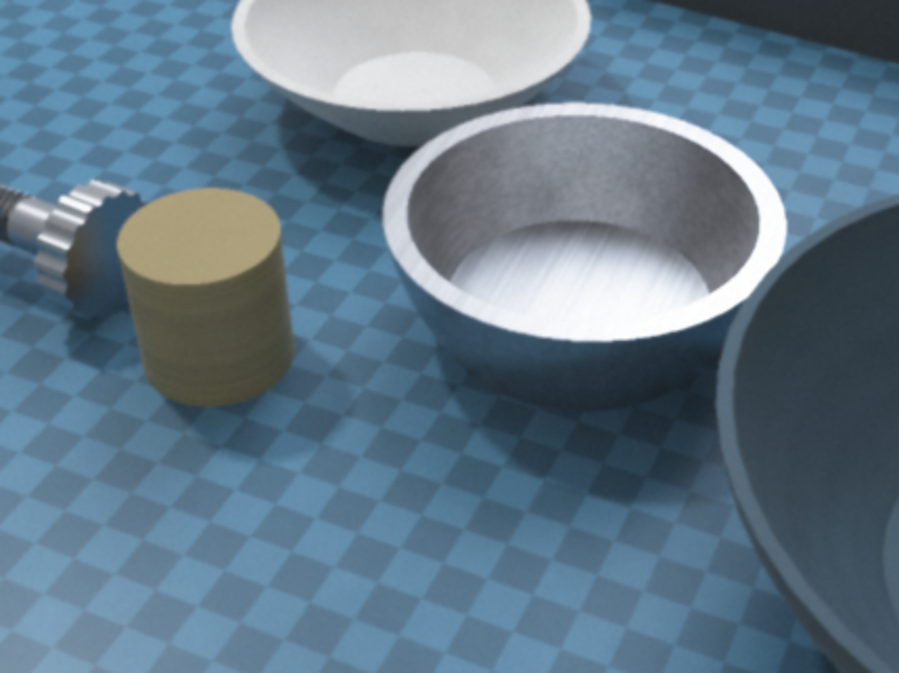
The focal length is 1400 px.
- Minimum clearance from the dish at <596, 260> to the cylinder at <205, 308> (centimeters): 2.0
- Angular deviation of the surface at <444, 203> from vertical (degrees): 19
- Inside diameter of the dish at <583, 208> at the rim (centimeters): 7.2
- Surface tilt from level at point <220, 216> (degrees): 0
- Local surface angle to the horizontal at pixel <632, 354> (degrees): 79
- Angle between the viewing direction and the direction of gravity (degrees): 49
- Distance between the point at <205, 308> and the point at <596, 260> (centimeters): 9.0
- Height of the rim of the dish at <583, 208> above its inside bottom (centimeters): 2.3
